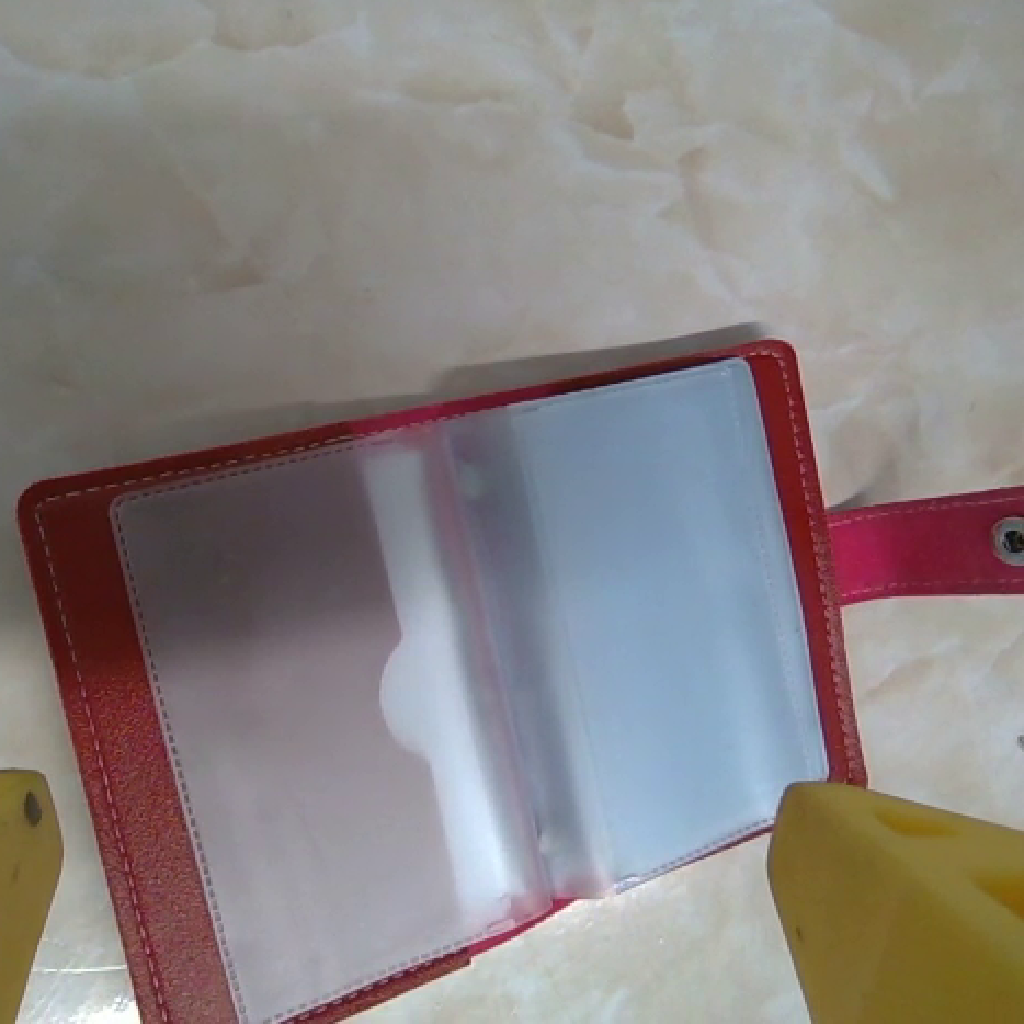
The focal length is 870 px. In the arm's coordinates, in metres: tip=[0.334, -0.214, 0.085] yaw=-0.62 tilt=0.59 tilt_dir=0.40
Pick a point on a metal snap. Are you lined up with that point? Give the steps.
Metal snap: at (1020, 542)
Spot straight below the gripper: (304, 714)
Error right in the image ≈ 0.139 m
Error up in the image ≈ 0.029 m
Image right, in the arm's axes = (cos(yaw), sin(yaw)) = (cos(-0.62), sin(-0.62)) = (0.814, -0.581)
Image up, in the arm's axes = (-sin(yaw), cos(yaw)) = (0.581, 0.814)
Move = error right * image right + error up * image up = 0.139 * (0.814, -0.581) + 0.029 * (0.581, 0.814) = (0.130, -0.057) m
Target = tip + move = (0.334, -0.214) + (0.130, -0.057) = (0.464, -0.271) m
Length of the move = sqrt(0.130^2 + (-0.057)^2) = 0.142 m
Lined up (within 0.02 m)? 0.142 >= 0.02, so no
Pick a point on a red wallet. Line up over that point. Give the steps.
Red wallet: at (435, 674)
Spot straight below the gripper: (304, 714)
Error right in the image ≈ 0.025 m
Error up in the image ≈ 0.005 m
Image right, in the arm's axes = (cos(yaw), sin(yaw)) = (cos(-0.62), sin(-0.62)) = (0.814, -0.581)
Image up, in the arm's axes = (-sin(yaw), cos(yaw)) = (0.581, 0.814)
Move = error right * image right + error up * image up = 0.025 * (0.814, -0.581) + 0.005 * (0.581, 0.814) = (0.023, -0.010) m
Target = tip + move = (0.334, -0.214) + (0.023, -0.010) = (0.357, -0.224) m
Length of the move = sqrt(0.023^2 + (-0.010)^2) = 0.025 m
Lined up before the move (within 0.02 m)? 0.025 >= 0.02, so no
